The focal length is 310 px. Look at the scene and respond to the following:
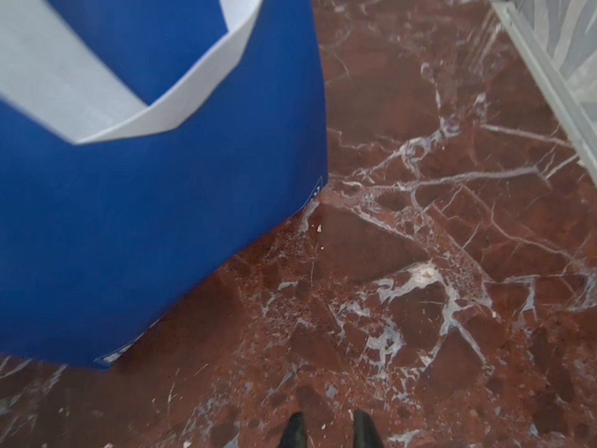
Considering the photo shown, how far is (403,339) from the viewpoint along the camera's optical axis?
21.2 centimetres

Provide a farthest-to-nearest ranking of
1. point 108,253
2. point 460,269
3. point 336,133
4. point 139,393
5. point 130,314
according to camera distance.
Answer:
1. point 336,133
2. point 460,269
3. point 139,393
4. point 130,314
5. point 108,253

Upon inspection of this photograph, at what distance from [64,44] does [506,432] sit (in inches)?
11.08

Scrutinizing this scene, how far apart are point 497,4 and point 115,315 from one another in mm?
510

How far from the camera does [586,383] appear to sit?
193 mm

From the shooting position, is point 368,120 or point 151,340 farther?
point 368,120

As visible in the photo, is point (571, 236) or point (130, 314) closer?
point (130, 314)

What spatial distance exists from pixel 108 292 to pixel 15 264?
4.1 cm

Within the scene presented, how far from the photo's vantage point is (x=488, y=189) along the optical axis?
0.260 m

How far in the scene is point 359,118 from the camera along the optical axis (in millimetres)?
298

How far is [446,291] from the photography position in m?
0.225

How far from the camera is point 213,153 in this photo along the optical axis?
156 millimetres

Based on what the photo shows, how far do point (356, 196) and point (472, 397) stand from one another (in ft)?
0.527

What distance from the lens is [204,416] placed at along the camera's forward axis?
0.200m

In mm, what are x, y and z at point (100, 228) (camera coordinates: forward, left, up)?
(139, 81, -2)

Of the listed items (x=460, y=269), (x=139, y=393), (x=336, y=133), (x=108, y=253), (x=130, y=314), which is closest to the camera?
(x=108, y=253)

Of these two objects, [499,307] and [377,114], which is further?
[377,114]

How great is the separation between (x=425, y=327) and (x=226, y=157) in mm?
170

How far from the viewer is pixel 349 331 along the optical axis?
0.217m

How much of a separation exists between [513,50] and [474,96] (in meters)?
0.083

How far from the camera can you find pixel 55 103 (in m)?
0.109

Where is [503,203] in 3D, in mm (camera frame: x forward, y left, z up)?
(254, -176, 16)

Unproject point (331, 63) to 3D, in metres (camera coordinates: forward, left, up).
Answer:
(0.329, -0.036, 0.151)
